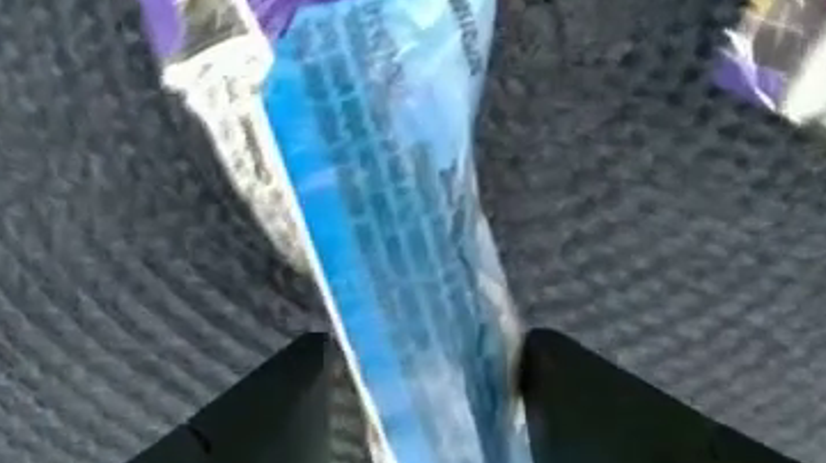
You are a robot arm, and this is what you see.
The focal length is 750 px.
Operator: Work out how far the gripper fingertips are from the wrapper at (418, 358). [centimetres] Reply in plain English.
Robot: Distance from the claw tips to the wrapper at (418, 358) is estimated at 0.7 cm.
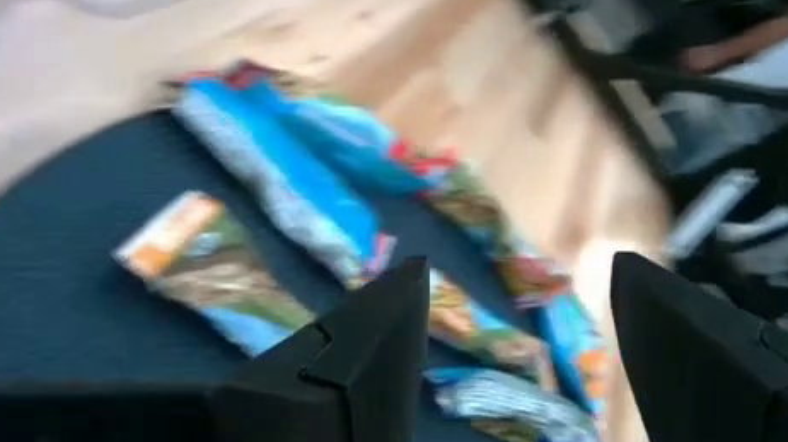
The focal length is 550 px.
Operator: Work out how far the gripper fingertips are from the bars at (517, 403). [centimetres] Reply in plain English.
Robot: Distance from the claw tips to the bars at (517, 403) is estimated at 22.4 cm.
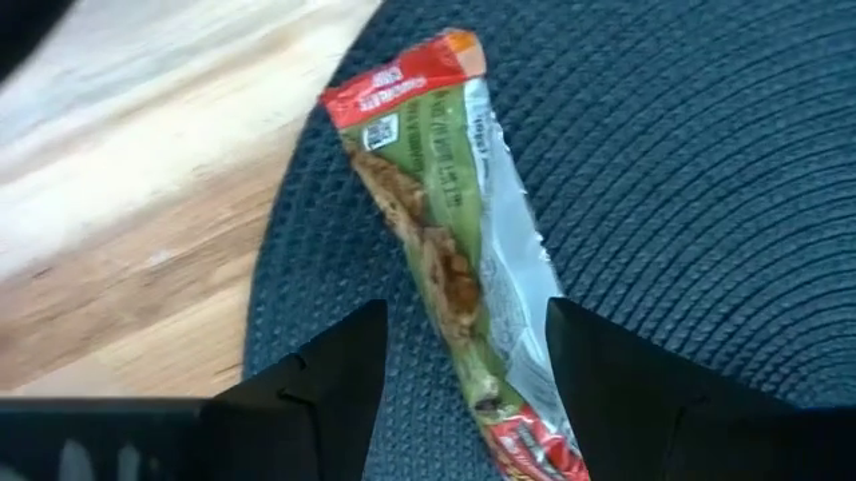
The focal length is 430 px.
Operator: Work out how far the gripper fingertips are from the green-and-red-wrapped bar at (442, 229). [centimetres] Reply in plain English.
Robot: Distance from the claw tips to the green-and-red-wrapped bar at (442, 229) is estimated at 2.4 cm.
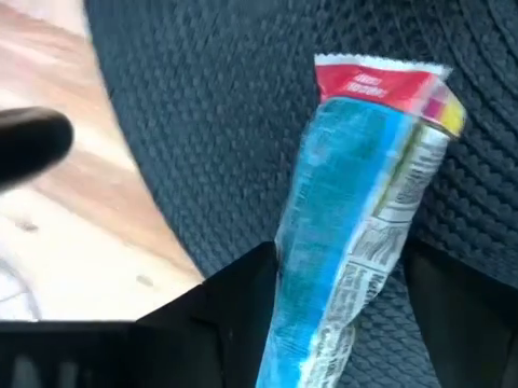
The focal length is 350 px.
Operator: Work out how far the gripper fingertips are from the blue granola bar at (357, 205). [centimetres] Reply in plain English.
Robot: Distance from the claw tips to the blue granola bar at (357, 205) is estimated at 2.3 cm.
